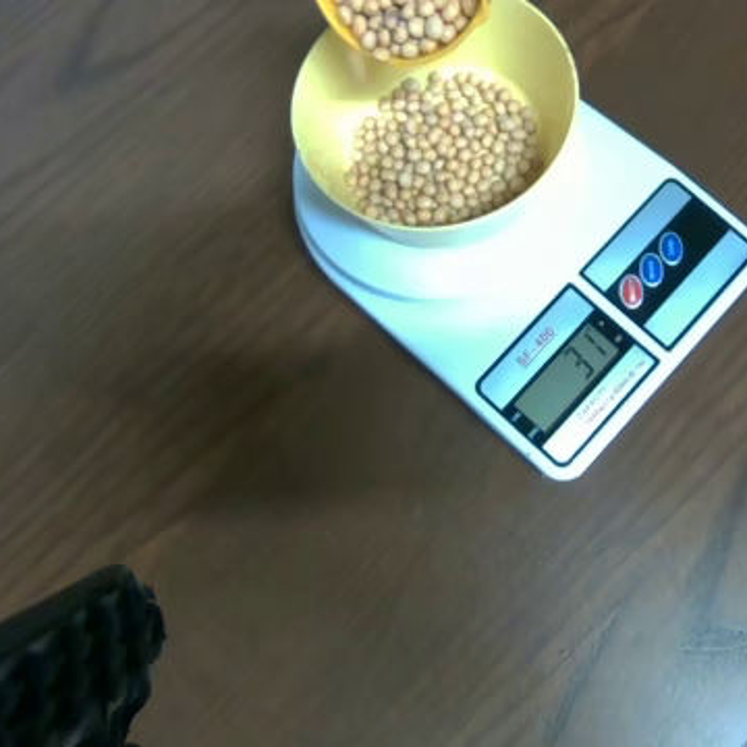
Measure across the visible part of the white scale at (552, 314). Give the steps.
Actual size: about 15.1 cm
Edges: (410, 350), (611, 123)
Size in pixels = sqrt((611 - 410)^2 + (350 - 123)^2) = 303 px
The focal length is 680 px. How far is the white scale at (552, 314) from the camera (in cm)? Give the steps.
Depth = focal length * actual size / size in pixels = 680 * 15.1 / 303 = 33.9 cm
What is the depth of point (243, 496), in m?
0.326
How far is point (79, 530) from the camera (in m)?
0.330
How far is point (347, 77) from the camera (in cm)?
30.5
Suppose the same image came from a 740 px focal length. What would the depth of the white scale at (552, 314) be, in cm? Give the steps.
Depth = focal length * actual size / size in pixels = 740 * 15.1 / 303 = 36.9 cm
